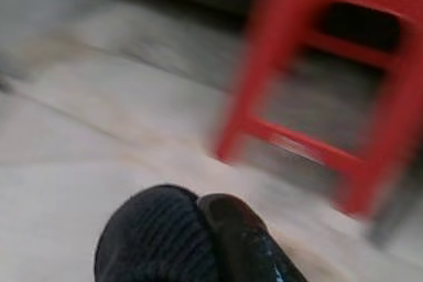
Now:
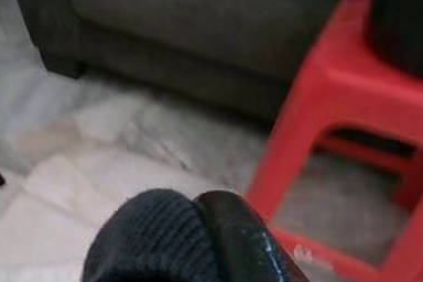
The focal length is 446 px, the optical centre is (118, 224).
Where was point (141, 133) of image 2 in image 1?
[141, 42]
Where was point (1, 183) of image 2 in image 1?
[4, 89]
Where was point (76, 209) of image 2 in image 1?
[76, 112]
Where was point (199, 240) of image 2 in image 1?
on the gripper
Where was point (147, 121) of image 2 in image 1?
[147, 29]
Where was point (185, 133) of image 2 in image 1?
[185, 41]
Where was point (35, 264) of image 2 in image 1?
[36, 161]
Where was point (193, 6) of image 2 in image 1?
out of view
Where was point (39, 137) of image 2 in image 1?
[40, 45]
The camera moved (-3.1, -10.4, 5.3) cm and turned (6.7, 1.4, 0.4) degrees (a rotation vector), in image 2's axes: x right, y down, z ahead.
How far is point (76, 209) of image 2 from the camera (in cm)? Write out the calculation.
In image 1: (76, 112)
Lens distortion: small
Corrected for the turn = (76, 112) rotated by (-6.7, -1.4, -0.4) degrees = (65, 166)
Shift in y = 166 - 209 = -43 px
Pixels from centre = 166 - 224 = -58 px
Depth = (focal length · move down - pixels from centre · move ahead) / shift = (446 · (-10.4) - (-58) · 5.3) / (-43) = (-4638.4 - (-307.4)) / (-43) = -4331 / (-43) = 100.7 cm
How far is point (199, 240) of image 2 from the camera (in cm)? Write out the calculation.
In image 1: it moves with the camera, so can't triangulate
Estimated depth ≈ 6.6 cm
